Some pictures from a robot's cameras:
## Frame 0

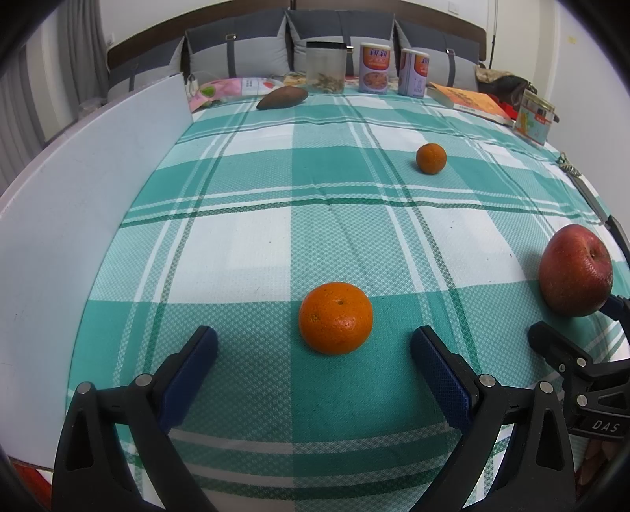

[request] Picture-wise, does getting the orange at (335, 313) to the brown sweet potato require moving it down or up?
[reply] up
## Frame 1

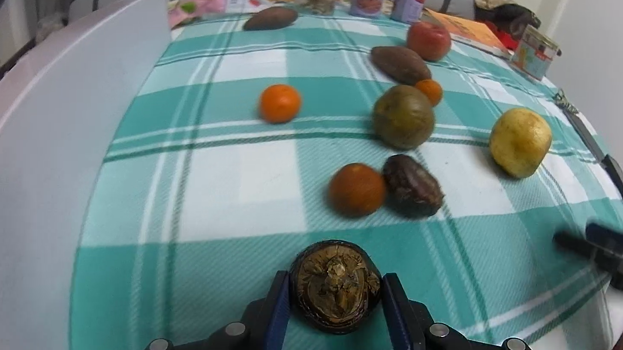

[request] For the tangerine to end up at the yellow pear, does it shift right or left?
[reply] right
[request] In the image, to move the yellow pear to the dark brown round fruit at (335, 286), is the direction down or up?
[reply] down
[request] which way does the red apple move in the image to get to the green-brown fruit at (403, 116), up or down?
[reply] down
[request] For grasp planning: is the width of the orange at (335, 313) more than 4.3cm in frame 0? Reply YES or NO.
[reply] NO
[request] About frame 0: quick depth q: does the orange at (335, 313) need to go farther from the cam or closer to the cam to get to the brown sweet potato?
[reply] farther
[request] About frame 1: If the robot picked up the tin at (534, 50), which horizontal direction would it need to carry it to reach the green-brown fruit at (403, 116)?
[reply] left
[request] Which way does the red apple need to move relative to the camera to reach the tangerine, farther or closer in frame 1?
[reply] closer
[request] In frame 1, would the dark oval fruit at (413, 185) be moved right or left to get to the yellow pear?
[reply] right
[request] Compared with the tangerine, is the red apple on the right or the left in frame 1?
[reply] right
